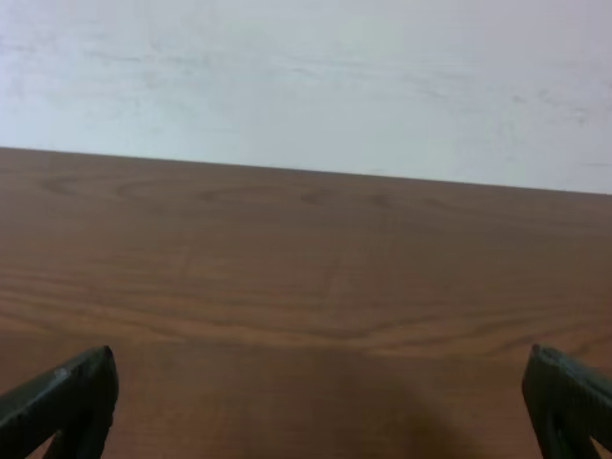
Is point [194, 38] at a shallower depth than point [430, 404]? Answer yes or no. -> no
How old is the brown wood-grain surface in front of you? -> Can't tell from a photo.
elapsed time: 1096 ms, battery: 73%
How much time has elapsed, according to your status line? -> The elapsed time is 1096 ms.
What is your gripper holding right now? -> Nothing; it's empty.
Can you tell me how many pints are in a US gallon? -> 8 pints
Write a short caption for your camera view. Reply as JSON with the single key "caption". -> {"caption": "A brown wood-grain surface against a pale background, with dark gripper tips at the lower corners"}
